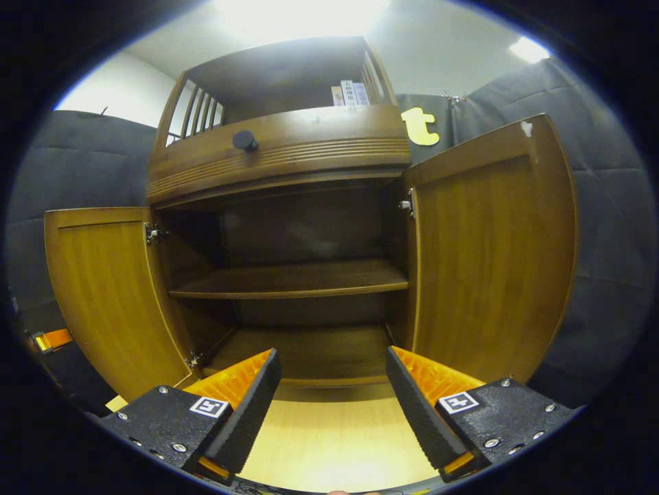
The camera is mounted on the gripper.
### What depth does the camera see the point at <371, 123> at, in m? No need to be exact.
0.31 m

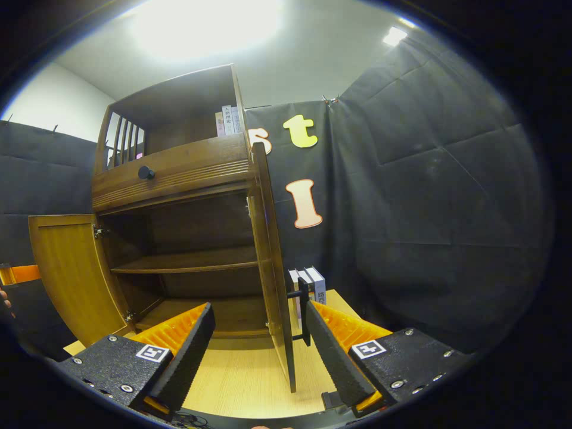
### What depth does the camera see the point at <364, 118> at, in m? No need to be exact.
0.90 m

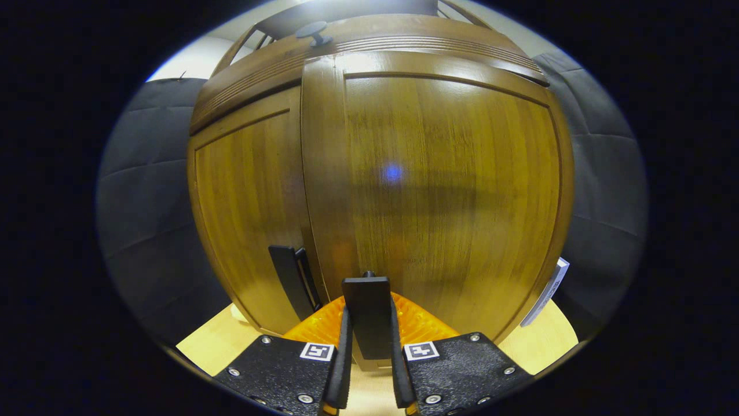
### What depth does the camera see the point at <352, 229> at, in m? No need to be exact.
0.14 m

